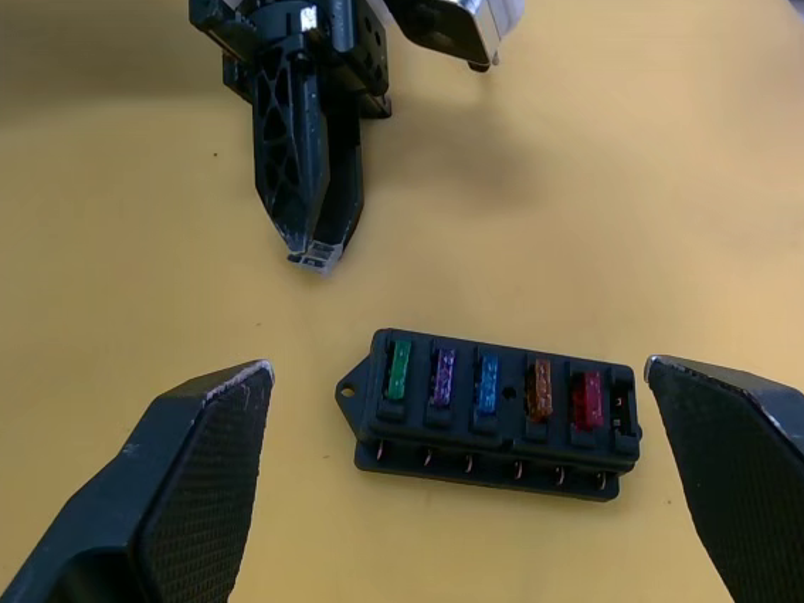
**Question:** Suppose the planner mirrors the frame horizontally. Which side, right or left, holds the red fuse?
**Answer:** left

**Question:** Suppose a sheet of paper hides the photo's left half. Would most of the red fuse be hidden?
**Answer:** no

